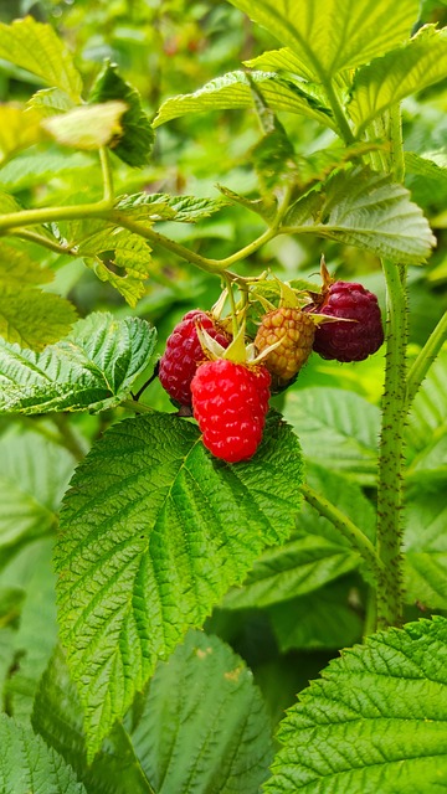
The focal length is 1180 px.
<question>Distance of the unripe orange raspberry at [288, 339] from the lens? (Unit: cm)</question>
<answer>25.0</answer>
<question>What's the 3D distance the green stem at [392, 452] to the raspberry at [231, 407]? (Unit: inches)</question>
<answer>1.7</answer>
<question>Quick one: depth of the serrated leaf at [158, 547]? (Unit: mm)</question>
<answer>248</answer>
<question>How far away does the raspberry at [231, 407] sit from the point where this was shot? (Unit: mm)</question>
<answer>247</answer>
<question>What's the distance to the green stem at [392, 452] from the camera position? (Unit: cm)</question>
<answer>26.8</answer>
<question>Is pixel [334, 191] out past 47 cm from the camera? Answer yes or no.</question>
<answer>no</answer>
